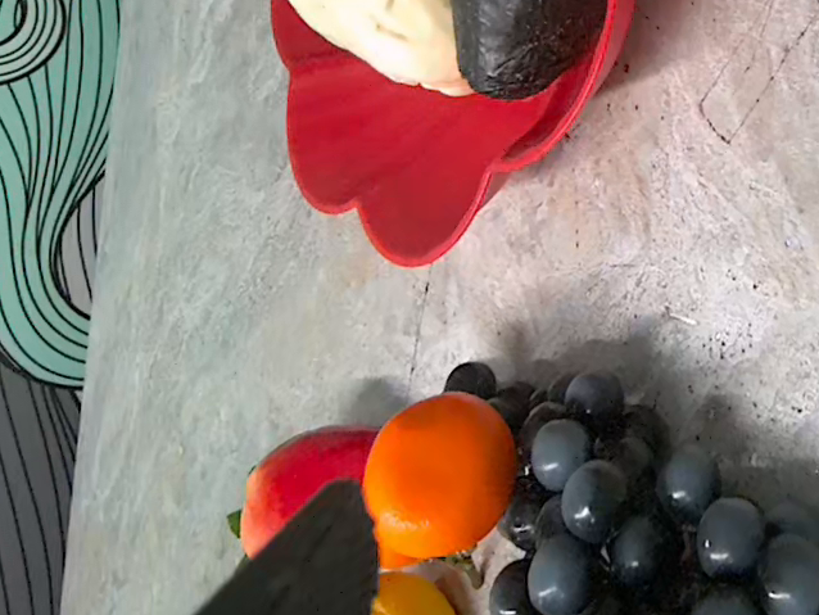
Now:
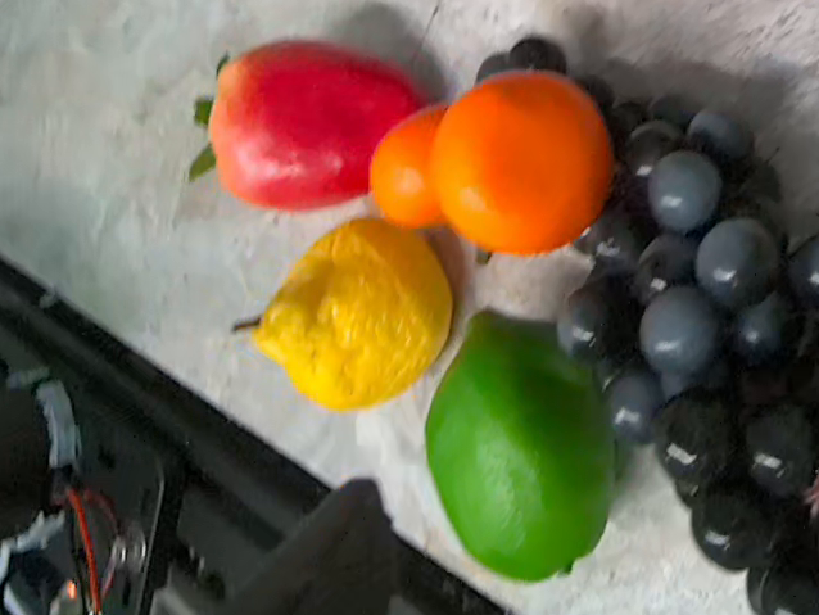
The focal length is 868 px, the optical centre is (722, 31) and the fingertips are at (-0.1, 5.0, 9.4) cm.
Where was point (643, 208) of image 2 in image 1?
[535, 480]
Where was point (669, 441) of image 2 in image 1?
out of view
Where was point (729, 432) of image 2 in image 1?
out of view
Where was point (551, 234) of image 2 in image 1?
[464, 529]
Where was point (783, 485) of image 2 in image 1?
out of view
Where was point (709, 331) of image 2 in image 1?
[580, 570]
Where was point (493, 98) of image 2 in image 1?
[399, 426]
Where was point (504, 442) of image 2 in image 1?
out of view
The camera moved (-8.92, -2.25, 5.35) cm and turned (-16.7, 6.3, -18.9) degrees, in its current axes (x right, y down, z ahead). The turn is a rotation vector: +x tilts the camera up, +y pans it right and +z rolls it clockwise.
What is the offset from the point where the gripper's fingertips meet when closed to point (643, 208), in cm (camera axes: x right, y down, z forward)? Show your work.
In image 1: (535, 480)
Lens distortion: small
With the camera's turn undone = (535, 480) rotated by (16.7, -6.3, 18.9) degrees = (365, 116)
Disparity in x = 365 - 643 = -278 px
Pixels from centre = 365 - 722 = -357 px
Depth = (focal length * move right - pixels from centre * move ahead) / disparity = (868 * (-8.92) - (-357) * 5.35) / (-278) = (-7742.56 - (-1909.95)) / (-278) = -5832.61 / (-278) = 21.0 cm
Right of the camera ~ -1.9 cm
Down from the camera ~ 4.0 cm
From the fingertips = (right, down, depth) - fingertips = (-1.9, 4.0, 21.0) - (-0.1, 5.0, 9.4) = (-1.8, -1.0, 11.6) cm
Would closing now pinch that exact spot? no
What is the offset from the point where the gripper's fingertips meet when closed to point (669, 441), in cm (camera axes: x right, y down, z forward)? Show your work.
In image 1: out of view, so can't triangulate
Estimated depth ~ 18.2 cm
Right of the camera ~ -1.1 cm
Down from the camera ~ 8.1 cm
From the fingertips = (right, down, depth) - fingertips = (-1.1, 8.1, 18.2) - (-0.1, 5.0, 9.4) = (-1.0, 3.1, 8.8) cm
Would closing now pinch that exact spot? no
